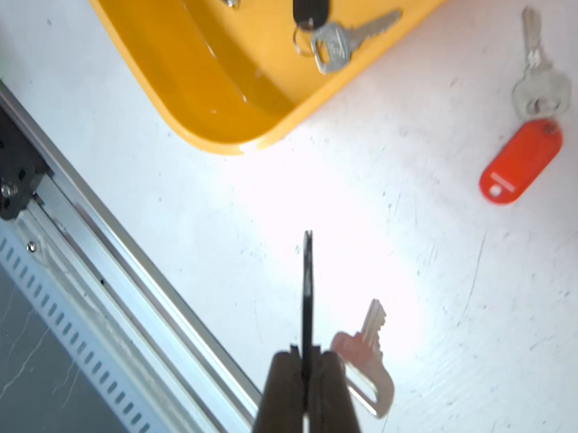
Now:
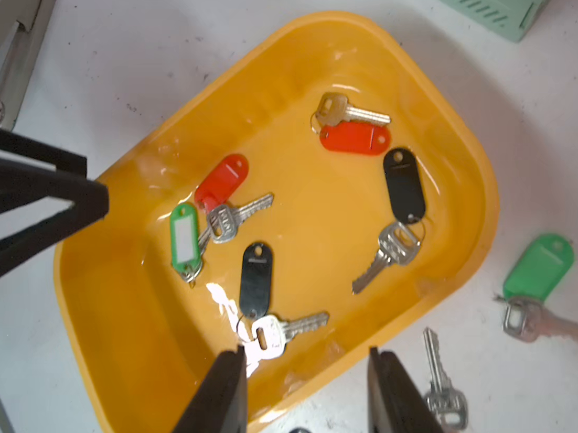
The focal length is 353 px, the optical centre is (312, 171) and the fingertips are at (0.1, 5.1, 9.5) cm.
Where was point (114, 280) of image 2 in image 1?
[149, 1]
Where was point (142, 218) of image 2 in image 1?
out of view
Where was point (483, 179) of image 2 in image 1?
out of view
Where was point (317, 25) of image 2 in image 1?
out of view
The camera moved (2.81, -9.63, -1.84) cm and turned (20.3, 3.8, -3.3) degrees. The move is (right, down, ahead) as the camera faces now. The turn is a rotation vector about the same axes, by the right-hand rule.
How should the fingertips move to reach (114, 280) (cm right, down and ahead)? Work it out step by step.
In image 1: (149, 1)
Lens distortion: small, but non-square pixels can throw off triangulation
Depth by eye: about 25.1 cm
Right of the camera: about -14.1 cm
Down from the camera: about 7.2 cm
From the fingertips = (right, down, depth) - fingertips = (-14.1, 7.2, 25.1) - (0.1, 5.1, 9.5) = (-14.2, 2.1, 15.6) cm
Between the fingers? no
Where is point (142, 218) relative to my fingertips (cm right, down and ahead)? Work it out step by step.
In image 1: out of view, so can't triangulate
Depth by eye: about 27.3 cm
Right of the camera: about -13.2 cm
Down from the camera: about 3.4 cm
From the fingertips = (right, down, depth) - fingertips = (-13.2, 3.4, 27.3) - (0.1, 5.1, 9.5) = (-13.3, -1.7, 17.8) cm
Between the fingers? no
